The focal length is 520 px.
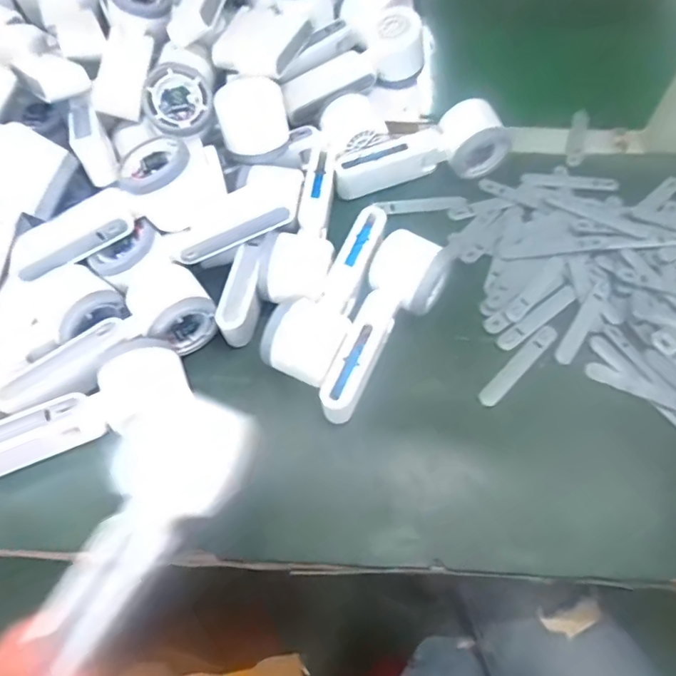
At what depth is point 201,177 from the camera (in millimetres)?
459

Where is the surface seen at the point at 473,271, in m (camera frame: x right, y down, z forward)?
(0.119, -0.059, 0.462)

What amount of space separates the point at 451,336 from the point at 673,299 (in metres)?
0.193

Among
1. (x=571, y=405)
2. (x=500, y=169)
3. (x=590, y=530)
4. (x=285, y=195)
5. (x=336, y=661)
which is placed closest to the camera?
(x=590, y=530)

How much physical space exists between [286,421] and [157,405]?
98 millimetres

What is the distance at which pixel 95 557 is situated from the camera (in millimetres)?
245

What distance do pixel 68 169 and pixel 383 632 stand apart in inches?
29.68

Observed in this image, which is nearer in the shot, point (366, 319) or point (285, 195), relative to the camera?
point (366, 319)

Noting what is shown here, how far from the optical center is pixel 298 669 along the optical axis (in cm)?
55.9

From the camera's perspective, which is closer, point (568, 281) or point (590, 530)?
point (590, 530)

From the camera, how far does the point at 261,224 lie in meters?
0.421

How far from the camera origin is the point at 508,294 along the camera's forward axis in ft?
1.474

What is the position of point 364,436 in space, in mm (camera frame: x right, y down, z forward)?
(20, 76, 400)

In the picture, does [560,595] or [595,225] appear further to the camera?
[595,225]

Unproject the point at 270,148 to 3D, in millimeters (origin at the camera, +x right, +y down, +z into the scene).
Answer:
(-61, -171, 471)

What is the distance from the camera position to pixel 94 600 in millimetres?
240

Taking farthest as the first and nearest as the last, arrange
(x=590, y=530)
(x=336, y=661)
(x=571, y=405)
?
(x=336, y=661) > (x=571, y=405) > (x=590, y=530)

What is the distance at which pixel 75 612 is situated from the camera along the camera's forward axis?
236 millimetres

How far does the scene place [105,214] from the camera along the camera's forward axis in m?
0.430

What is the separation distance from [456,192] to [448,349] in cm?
17.7

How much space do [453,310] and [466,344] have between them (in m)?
0.032

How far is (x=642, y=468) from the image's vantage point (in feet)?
1.260

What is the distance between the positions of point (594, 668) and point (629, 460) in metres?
0.164
